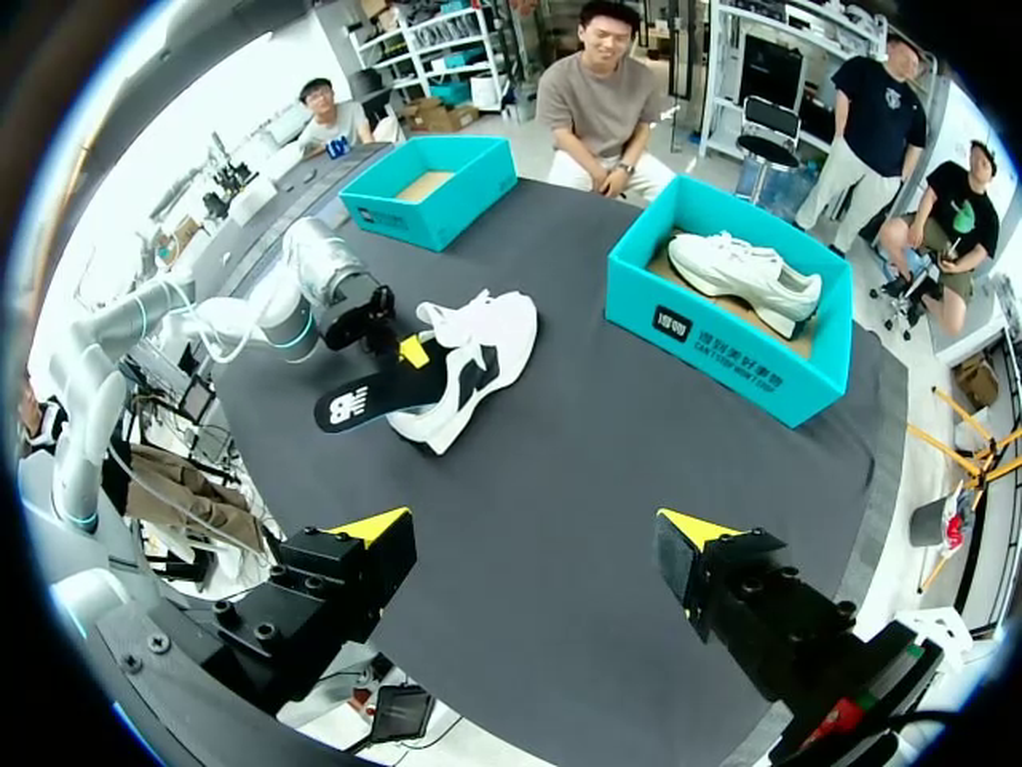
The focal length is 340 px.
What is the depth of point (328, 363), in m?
0.599
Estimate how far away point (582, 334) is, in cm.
53.3
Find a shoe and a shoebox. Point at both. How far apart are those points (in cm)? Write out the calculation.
Shoe: at (487, 334), depth ≈ 47.8 cm
Shoebox: at (796, 376), depth ≈ 34.0 cm
Difference across the image ≈ 41.2 cm
Depth difference = 47.8 - 34.0 = 13.8 cm
Straight-line distance = √(difference across the image² + depth difference²) = √(41.2² + 13.8²) = 43.4 cm
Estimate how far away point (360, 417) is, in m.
0.369
